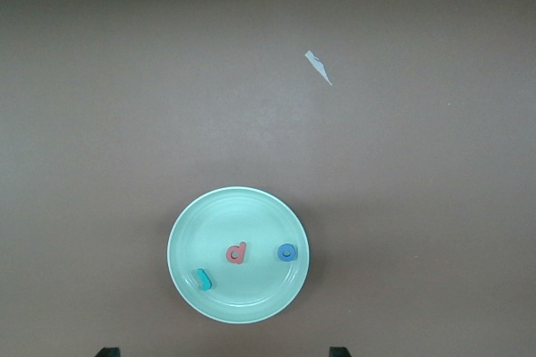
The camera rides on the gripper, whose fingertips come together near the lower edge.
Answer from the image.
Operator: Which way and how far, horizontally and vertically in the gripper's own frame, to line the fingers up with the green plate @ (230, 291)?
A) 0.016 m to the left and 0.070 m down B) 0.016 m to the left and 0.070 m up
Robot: A
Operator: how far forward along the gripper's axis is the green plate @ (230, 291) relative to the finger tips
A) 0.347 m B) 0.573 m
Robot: A
